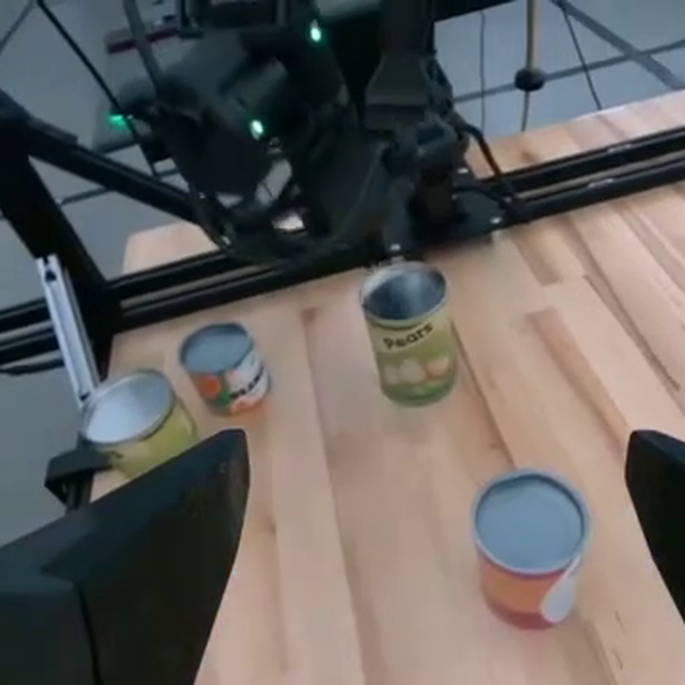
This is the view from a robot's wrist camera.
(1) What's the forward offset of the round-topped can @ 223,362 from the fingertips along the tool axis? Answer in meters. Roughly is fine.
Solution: 0.38m
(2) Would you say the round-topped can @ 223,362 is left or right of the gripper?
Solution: Left
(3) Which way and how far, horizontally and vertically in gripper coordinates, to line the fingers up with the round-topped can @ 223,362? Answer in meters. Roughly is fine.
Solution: 0.15m to the left and 0.14m down
